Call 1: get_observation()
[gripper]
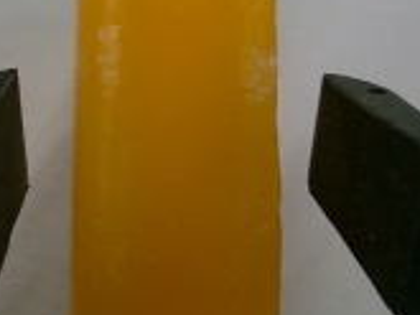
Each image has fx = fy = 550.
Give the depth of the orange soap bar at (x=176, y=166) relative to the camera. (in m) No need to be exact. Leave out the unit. 0.09
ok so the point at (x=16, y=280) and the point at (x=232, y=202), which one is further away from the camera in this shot point at (x=16, y=280)
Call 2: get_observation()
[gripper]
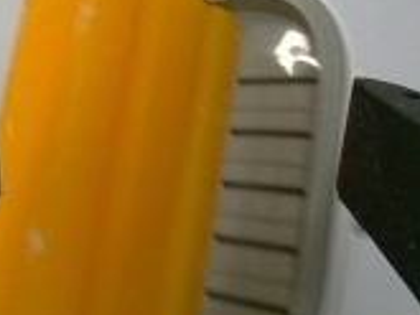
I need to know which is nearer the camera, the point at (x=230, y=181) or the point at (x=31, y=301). point at (x=31, y=301)
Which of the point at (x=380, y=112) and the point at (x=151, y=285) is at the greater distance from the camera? point at (x=151, y=285)
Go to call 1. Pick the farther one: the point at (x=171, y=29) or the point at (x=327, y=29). point at (x=327, y=29)
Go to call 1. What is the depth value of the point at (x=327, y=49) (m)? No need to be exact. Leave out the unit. 0.15
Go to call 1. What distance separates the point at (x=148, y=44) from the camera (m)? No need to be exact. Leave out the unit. 0.09
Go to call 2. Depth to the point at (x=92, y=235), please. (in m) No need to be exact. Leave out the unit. 0.14
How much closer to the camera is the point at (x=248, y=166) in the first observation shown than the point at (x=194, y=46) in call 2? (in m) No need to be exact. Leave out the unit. 0.08
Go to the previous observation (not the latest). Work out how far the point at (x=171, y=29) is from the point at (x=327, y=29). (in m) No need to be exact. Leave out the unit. 0.08
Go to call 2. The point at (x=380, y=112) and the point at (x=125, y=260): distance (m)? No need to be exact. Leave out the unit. 0.08
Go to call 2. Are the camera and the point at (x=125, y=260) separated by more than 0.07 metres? Yep.
